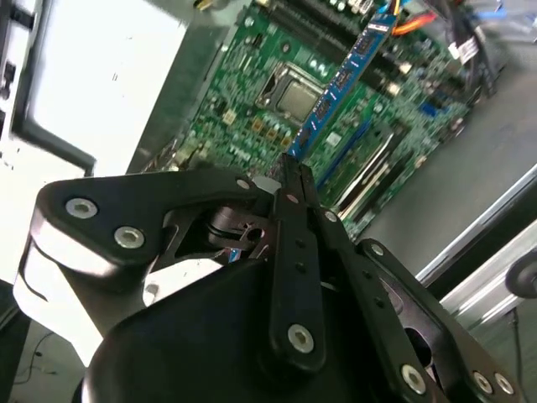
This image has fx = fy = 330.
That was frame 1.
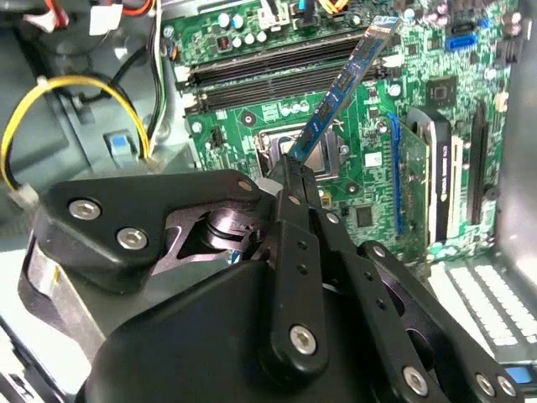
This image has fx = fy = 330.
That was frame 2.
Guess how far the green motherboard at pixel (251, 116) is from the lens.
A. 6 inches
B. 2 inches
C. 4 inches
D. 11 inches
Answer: D. 11 inches
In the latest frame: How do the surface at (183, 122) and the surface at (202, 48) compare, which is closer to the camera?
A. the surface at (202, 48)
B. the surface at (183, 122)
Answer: A. the surface at (202, 48)
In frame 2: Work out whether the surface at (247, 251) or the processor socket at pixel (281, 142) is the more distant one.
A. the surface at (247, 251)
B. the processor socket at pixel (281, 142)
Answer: B. the processor socket at pixel (281, 142)
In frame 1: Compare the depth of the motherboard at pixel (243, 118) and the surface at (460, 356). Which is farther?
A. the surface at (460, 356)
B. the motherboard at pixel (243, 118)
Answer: B. the motherboard at pixel (243, 118)
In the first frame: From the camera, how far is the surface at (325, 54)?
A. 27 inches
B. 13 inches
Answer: B. 13 inches
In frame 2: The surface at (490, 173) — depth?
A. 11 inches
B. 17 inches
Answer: A. 11 inches
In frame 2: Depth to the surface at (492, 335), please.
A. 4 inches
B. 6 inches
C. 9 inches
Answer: C. 9 inches
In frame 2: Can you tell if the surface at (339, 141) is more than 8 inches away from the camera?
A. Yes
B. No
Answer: A. Yes
